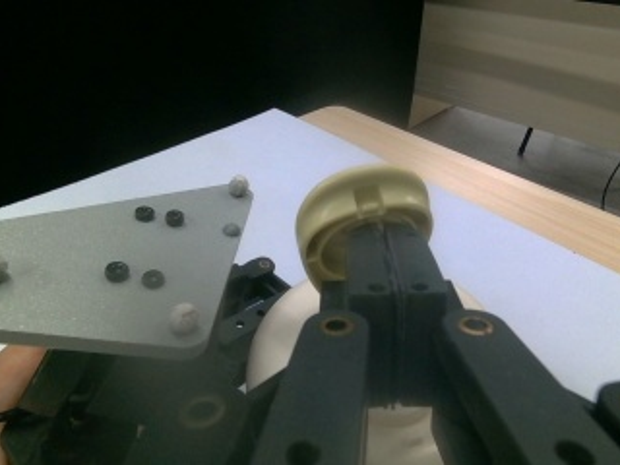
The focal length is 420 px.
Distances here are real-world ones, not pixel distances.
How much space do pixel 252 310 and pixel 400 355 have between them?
9.7cm

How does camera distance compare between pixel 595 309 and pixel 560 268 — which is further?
pixel 560 268

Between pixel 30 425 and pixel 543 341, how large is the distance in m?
0.25

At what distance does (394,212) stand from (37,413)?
0.10 meters

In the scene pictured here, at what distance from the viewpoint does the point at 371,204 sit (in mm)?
100

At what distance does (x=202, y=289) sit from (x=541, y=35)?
145.9 cm

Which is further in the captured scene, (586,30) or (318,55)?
(586,30)

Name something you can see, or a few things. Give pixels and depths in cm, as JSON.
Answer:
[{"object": "container", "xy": [287, 330], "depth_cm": 11.5}, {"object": "round cream lid", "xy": [361, 208], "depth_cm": 9.9}]

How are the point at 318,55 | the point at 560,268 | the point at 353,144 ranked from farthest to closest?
the point at 318,55
the point at 353,144
the point at 560,268

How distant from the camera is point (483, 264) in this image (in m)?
0.30

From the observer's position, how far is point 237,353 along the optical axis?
0.488 feet

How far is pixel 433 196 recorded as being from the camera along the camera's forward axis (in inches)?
14.70

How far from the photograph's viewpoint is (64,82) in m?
0.65

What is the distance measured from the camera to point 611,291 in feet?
0.88

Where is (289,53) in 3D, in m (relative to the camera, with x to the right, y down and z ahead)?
(-0.042, -0.397, 0.936)

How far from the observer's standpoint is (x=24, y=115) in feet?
2.08

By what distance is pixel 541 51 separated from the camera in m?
1.22

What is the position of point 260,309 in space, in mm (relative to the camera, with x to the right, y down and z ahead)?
(-19, 30, 167)
